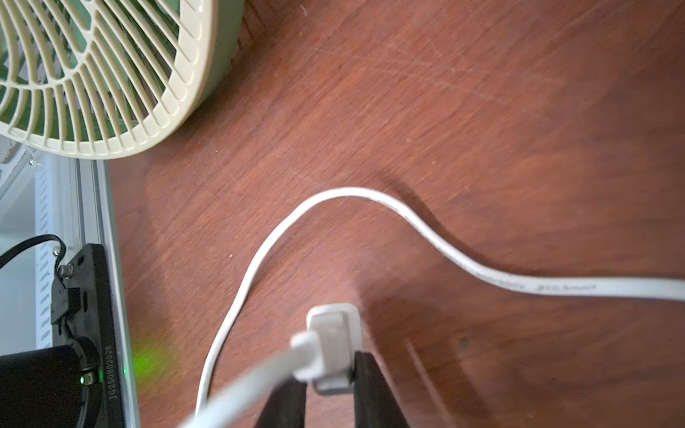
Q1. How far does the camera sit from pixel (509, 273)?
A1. around 98 mm

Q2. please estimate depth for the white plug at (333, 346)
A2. around 85 mm

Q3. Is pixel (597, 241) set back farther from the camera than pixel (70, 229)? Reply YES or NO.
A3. NO

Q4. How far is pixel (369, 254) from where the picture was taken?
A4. around 122 mm

